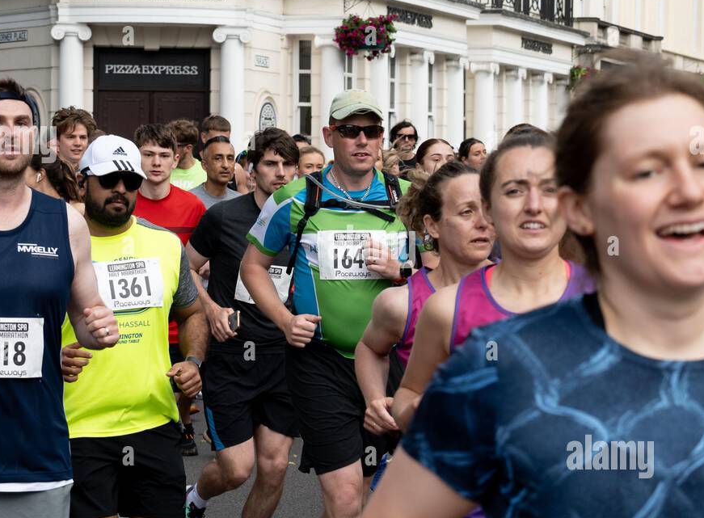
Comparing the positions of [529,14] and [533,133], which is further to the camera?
[529,14]

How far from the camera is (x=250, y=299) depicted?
8.62 m

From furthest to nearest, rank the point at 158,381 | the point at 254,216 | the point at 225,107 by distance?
1. the point at 225,107
2. the point at 254,216
3. the point at 158,381

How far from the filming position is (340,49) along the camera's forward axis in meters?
27.7

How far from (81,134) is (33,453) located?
6.20 metres

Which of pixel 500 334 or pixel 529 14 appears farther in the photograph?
pixel 529 14

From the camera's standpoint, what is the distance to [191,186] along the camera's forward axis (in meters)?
13.3

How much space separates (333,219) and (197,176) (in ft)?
22.8

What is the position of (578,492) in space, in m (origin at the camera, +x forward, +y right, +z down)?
(2.25, 0.32, 0.33)

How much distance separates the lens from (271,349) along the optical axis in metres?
8.29

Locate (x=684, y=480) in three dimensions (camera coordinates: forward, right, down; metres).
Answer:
(2.23, 0.47, 0.31)

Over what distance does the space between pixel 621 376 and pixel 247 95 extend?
2460cm

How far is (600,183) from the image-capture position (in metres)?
2.34

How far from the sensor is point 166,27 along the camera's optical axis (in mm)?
26059

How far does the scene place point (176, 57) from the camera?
26.3m

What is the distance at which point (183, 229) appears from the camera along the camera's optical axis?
9.78 meters

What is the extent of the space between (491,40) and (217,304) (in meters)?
26.9

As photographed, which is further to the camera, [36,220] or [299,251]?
[299,251]

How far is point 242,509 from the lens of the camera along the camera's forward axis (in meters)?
8.77

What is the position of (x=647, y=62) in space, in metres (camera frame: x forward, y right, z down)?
(2.46, 0.46, -0.31)

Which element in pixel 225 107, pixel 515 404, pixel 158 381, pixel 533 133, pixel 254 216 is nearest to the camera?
pixel 515 404

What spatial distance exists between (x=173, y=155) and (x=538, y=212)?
5.66 metres

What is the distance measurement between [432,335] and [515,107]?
3306cm
